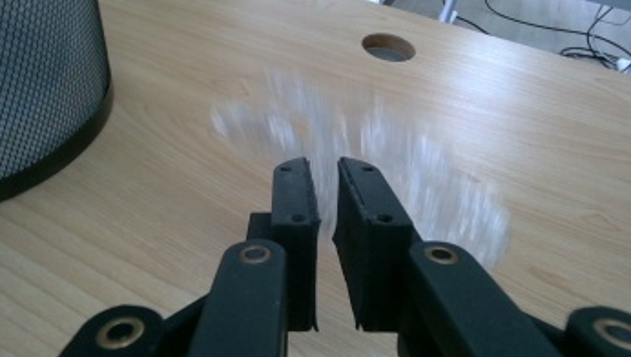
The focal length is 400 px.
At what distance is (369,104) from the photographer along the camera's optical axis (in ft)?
0.971

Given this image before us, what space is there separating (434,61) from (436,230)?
182 mm

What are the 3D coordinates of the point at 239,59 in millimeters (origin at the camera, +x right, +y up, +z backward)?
(-62, 97, -317)

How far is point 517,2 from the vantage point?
186.1 cm

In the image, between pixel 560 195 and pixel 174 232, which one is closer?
pixel 174 232

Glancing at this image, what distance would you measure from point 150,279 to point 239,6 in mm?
287

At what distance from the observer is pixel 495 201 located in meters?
0.248

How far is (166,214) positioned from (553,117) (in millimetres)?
288

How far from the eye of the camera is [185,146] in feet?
0.812

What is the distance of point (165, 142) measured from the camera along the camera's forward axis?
24.7 centimetres

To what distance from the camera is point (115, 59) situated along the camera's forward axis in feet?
0.983

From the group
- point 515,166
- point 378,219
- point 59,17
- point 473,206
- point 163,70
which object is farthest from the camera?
point 163,70

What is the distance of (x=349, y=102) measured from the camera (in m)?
0.294

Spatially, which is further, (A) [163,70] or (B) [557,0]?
(B) [557,0]

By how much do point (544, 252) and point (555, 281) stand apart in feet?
0.057

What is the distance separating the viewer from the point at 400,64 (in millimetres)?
338

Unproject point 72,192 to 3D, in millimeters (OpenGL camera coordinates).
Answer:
(-137, -8, -214)
